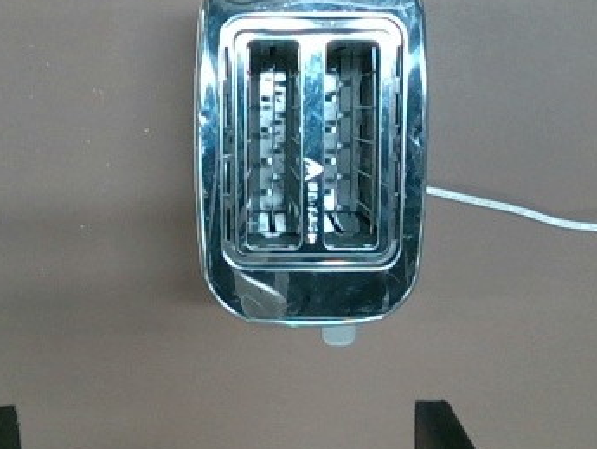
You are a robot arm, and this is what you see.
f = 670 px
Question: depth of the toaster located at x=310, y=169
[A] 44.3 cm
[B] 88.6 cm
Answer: [A] 44.3 cm

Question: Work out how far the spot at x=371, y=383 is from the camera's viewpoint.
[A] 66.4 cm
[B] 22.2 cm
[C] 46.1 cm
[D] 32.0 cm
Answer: [A] 66.4 cm

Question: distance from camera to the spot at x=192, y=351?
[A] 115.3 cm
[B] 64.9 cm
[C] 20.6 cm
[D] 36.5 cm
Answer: [B] 64.9 cm

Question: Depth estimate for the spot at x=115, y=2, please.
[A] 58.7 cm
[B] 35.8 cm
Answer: [A] 58.7 cm

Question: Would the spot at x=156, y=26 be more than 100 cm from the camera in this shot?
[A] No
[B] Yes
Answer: [A] No

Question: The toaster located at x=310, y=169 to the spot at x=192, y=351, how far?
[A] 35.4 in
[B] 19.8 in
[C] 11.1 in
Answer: [C] 11.1 in

